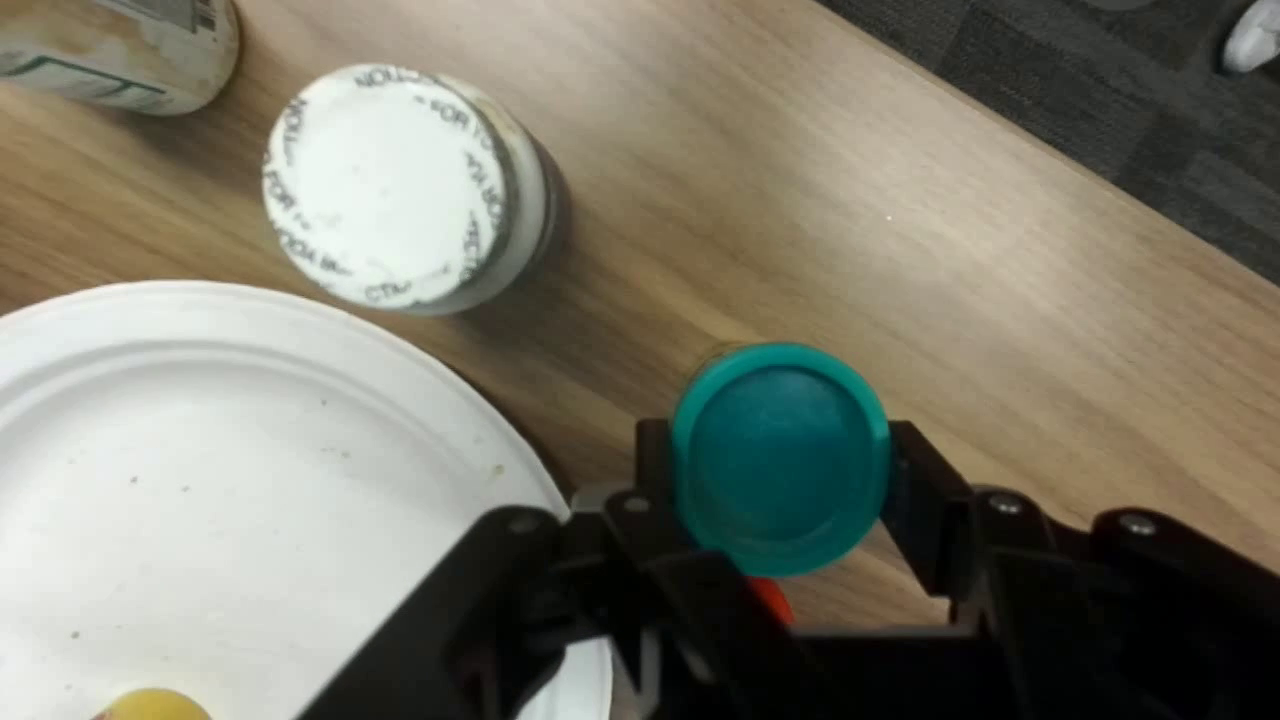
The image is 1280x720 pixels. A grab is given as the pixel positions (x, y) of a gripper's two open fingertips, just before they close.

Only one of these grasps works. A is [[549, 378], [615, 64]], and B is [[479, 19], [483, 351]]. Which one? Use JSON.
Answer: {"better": "B", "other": "slips"}

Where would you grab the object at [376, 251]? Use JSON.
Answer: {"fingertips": [[409, 345], [472, 26]]}

